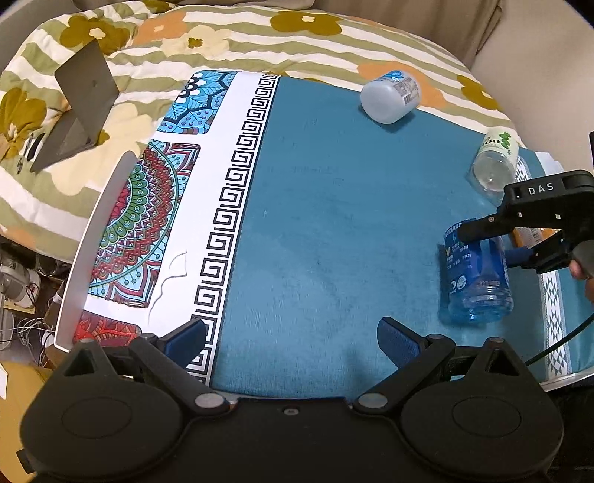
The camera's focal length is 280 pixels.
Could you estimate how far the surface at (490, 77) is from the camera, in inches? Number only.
34

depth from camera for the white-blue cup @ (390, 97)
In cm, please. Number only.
27

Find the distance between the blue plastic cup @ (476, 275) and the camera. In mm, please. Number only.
193

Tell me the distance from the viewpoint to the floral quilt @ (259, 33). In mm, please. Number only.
713

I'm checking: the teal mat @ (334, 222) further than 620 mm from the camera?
nope

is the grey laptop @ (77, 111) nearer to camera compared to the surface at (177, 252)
nope

